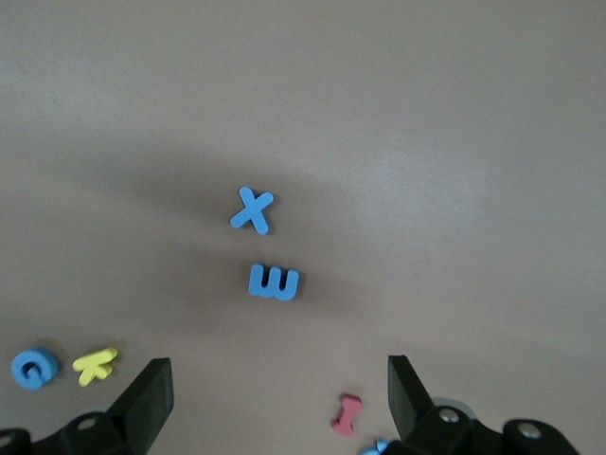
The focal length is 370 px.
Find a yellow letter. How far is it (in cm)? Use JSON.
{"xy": [96, 365], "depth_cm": 29.2}
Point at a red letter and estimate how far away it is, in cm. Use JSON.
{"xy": [347, 413], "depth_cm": 29.4}
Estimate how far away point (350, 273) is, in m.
0.29
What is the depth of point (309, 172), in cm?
28.1
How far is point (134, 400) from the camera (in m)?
0.12
